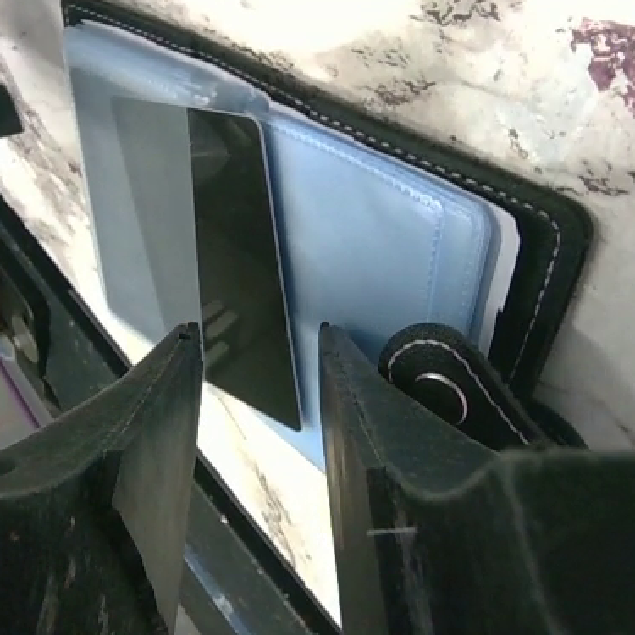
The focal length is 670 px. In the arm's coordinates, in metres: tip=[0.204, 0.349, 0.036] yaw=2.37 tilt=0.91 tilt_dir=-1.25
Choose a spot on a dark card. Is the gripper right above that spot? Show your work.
Dark card: pixel (246, 266)
Spot straight below the gripper: (290, 324)
Gap right in the image ≈ -0.013 m
Gap up in the image ≈ 0.010 m
Image right, in the arm's axes = (cos(yaw), sin(yaw)) = (cos(2.37), sin(2.37)) = (-0.717, 0.697)
Image up, in the arm's axes = (-sin(yaw), cos(yaw)) = (-0.697, -0.717)
Move = gap right × image right + gap up × image up = -0.013 × (-0.717, 0.697) + 0.010 × (-0.697, -0.717) = (0.002, -0.016) m
Target = tip + move = (0.204, 0.349) + (0.002, -0.016) = (0.206, 0.333) m
Distance to move = √(0.002² + (-0.016)²) = 0.016 m
Lined up (within 0.02 m)? 0.016 < 0.02, so yes
